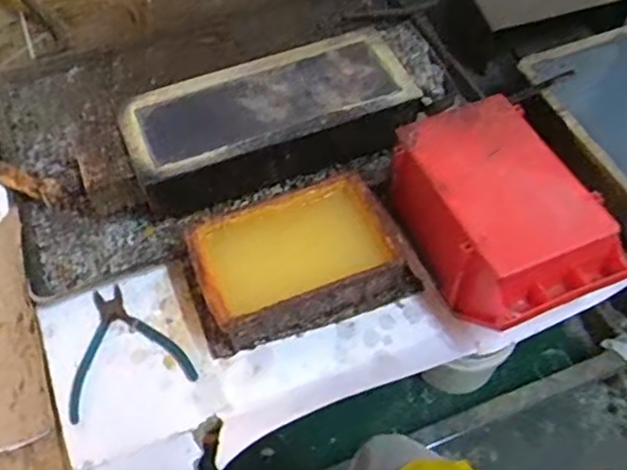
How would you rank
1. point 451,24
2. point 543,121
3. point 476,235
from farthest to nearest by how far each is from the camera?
point 451,24, point 543,121, point 476,235

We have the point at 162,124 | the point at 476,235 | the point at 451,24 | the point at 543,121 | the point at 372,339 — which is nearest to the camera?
the point at 476,235

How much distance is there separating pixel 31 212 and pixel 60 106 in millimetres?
191

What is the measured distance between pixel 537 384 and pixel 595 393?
0.907 feet

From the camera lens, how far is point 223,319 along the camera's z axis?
627 mm

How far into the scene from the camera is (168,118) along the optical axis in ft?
2.503

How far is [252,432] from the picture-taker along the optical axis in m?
0.610

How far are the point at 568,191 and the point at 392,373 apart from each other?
25.0 centimetres

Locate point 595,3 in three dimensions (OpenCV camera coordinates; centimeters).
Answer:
(42.4, -34.9, 97.1)

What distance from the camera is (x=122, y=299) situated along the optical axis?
0.717m

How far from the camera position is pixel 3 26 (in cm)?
103.6

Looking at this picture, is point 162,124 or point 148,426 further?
point 162,124

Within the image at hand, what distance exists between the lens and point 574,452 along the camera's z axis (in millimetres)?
1395

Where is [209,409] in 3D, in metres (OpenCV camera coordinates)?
(-0.103, 0.172, 0.638)

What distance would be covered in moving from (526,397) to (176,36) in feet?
3.210

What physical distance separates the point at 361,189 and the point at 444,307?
0.159m

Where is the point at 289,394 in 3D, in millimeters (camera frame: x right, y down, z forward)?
(-23, 156, 633)

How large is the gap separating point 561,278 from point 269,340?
304 millimetres

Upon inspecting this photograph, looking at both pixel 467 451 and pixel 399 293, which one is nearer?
pixel 399 293

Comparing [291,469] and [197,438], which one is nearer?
[197,438]

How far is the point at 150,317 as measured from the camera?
2.295ft

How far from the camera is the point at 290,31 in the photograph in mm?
1010

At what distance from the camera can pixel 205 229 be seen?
69.0 cm
